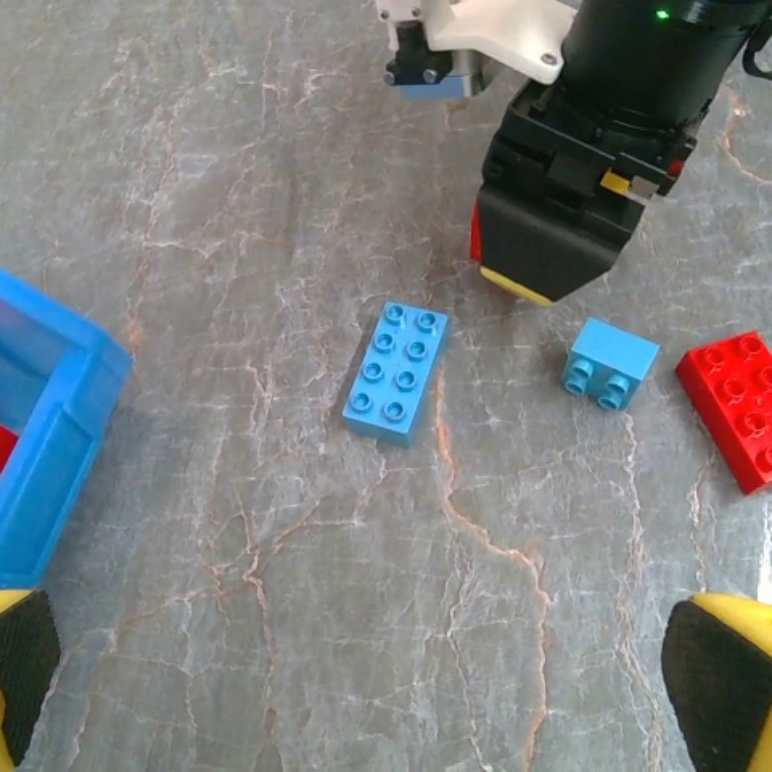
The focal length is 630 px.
Query: Were the long blue brick at [396, 375] and the small blue brick at [608, 365] swapped, would the camera then see the small blue brick at [608, 365] to the left or right of the long blue brick at [396, 375]?
Result: left
Query: A person facing toward the camera: which side of the loose red brick at [756, 412] is the small blue brick at [608, 365] on for them, right or left?
Result: right
Query: Horizontally in the camera view, the space between the long blue brick at [396, 375] and the loose red brick at [756, 412] lies on which side of the loose red brick at [756, 412], left or right?
Result: left
